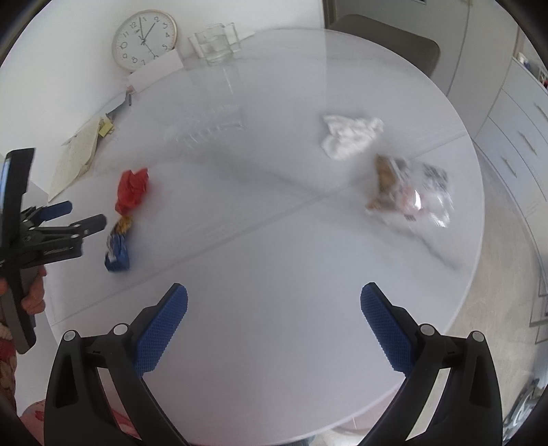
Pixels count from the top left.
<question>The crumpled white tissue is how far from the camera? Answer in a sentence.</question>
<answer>The crumpled white tissue appears at a camera distance of 9.6 inches.</answer>
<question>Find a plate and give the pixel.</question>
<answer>I don't see the plate anywhere in the frame.</answer>
